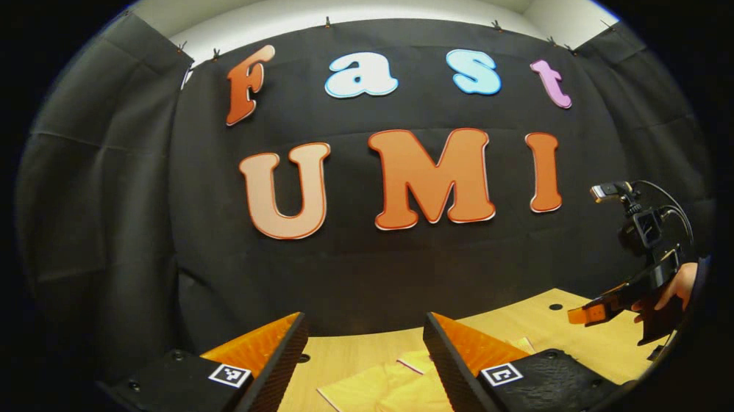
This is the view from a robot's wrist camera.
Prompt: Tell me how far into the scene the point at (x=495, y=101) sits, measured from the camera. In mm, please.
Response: 696 mm from the camera.

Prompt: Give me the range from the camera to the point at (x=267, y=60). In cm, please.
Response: Maybe 70.2 cm.

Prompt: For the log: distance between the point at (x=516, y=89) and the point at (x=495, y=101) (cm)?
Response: It's about 16.8 cm.

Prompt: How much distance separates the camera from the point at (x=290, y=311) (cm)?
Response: Looks like 67.9 cm.

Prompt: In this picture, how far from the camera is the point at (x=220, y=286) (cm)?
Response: It's 65.2 cm away.

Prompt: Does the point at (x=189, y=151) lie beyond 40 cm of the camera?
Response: Yes.

